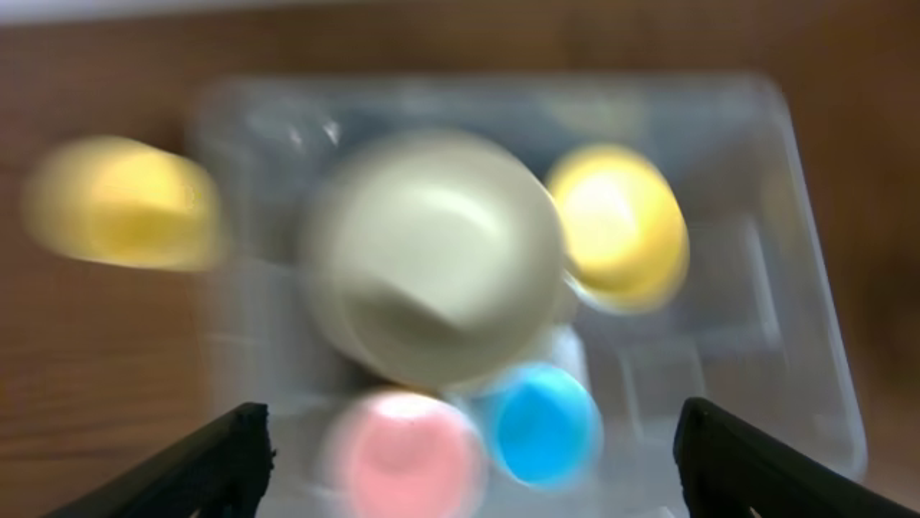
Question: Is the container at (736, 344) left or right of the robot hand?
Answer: Right

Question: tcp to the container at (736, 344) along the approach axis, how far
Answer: 259 millimeters

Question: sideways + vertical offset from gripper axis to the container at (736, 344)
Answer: 238 millimeters to the right, then 171 millimeters down

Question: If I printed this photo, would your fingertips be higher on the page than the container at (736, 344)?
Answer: No

